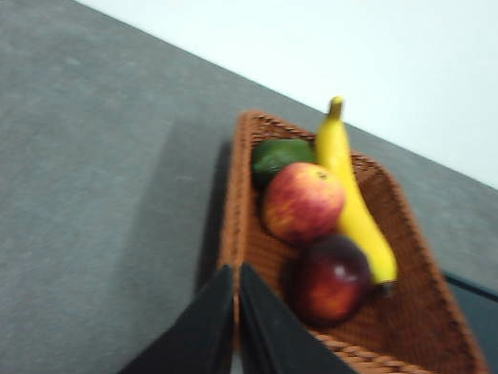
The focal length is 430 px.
In the camera on the hand, the wicker basket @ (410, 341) is how much up or down from the gripper center line? 167 millimetres down
How far apart are the fingertips and the yellow banana? 299 millimetres
For the next grasp on the wicker basket, shift left or shift right? right
